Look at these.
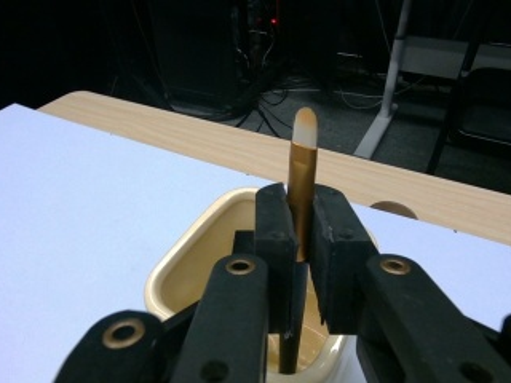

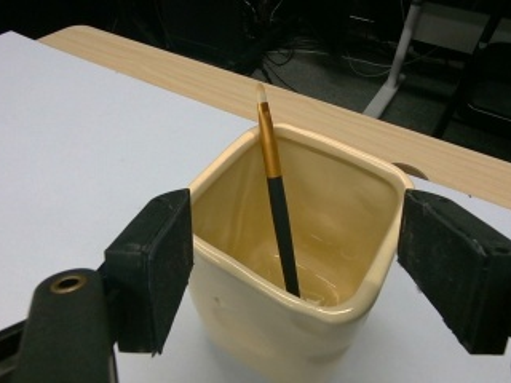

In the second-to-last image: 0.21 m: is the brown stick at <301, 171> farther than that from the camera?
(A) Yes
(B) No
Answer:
(B)
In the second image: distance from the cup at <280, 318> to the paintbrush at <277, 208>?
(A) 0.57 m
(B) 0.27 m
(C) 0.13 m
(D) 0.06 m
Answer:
(D)
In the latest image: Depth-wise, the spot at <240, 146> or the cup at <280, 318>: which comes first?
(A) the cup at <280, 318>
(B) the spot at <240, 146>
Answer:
(A)
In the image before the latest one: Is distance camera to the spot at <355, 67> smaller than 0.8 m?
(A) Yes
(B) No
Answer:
(B)
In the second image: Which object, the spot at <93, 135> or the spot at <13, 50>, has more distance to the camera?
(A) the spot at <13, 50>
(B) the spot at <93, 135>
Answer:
(A)
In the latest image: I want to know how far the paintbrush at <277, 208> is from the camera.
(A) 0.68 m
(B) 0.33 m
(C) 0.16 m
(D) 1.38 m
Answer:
(C)
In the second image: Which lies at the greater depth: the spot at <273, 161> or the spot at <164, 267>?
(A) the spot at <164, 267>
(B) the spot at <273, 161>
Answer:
(B)
